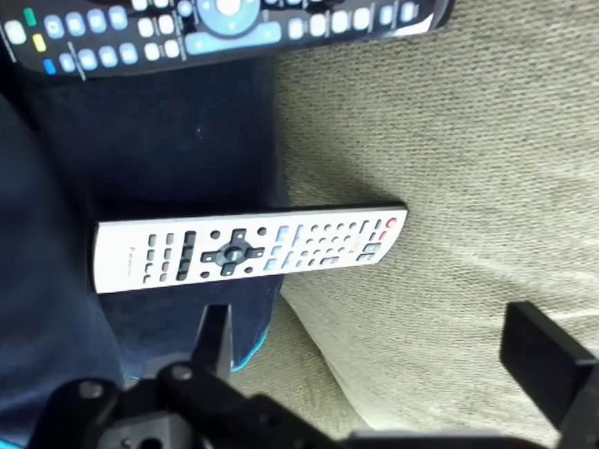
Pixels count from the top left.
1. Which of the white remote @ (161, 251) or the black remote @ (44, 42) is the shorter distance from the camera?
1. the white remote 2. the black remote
2
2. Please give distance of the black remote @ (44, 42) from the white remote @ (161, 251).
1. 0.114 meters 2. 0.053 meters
1
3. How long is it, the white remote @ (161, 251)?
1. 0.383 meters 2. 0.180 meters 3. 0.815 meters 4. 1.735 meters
2
